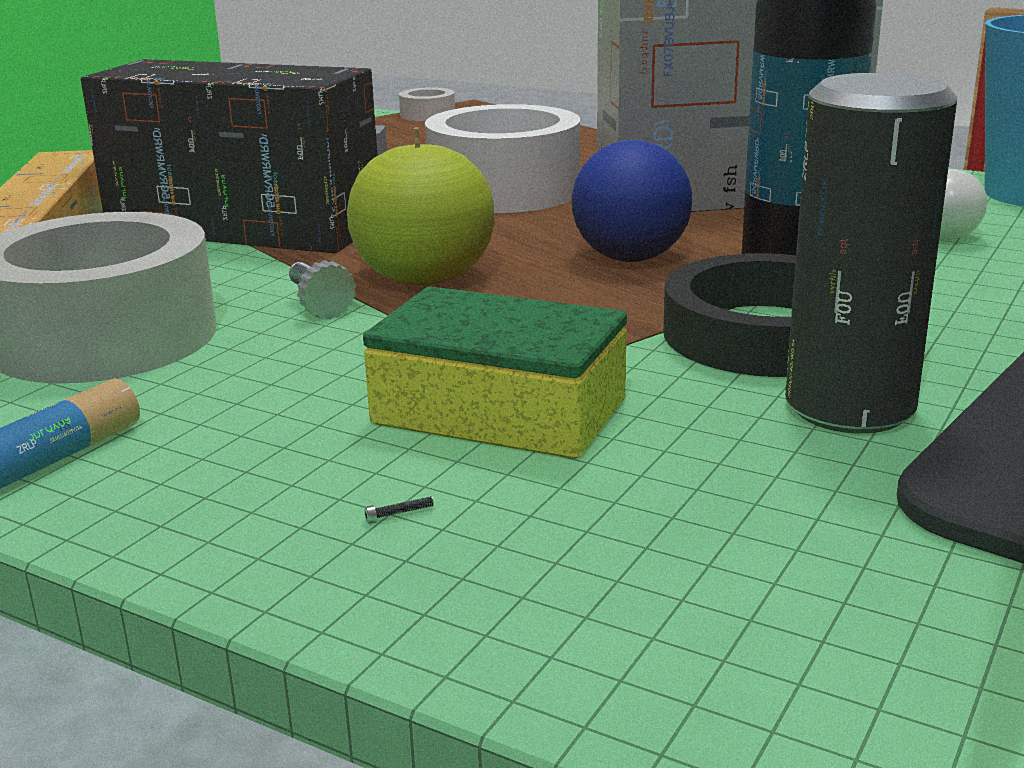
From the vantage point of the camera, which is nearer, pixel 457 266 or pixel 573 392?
pixel 573 392

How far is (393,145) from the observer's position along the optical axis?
0.946 metres

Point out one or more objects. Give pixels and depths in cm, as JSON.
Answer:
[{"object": "bolt", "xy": [396, 508], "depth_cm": 42.9}, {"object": "battery", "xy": [65, 429], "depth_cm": 46.8}]

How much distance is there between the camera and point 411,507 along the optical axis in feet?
1.415

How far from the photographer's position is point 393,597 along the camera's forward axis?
0.386 m

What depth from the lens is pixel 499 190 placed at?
0.765m

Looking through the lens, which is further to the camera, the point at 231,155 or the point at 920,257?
the point at 231,155

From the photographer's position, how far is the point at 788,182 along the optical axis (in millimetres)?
627

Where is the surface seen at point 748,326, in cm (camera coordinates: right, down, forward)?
(10.3, -2.5, 52.5)

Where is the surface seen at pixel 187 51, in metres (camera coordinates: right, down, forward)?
(-0.561, -0.575, 2.087)

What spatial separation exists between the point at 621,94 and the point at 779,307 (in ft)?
0.622

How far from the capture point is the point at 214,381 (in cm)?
54.4

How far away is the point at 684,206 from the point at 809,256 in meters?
0.192

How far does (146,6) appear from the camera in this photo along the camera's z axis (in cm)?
199.0

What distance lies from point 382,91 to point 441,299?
5.541 metres

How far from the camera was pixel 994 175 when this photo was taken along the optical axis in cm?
77.0

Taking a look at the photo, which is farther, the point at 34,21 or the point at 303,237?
the point at 34,21

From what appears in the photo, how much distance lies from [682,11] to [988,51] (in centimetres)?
20.0
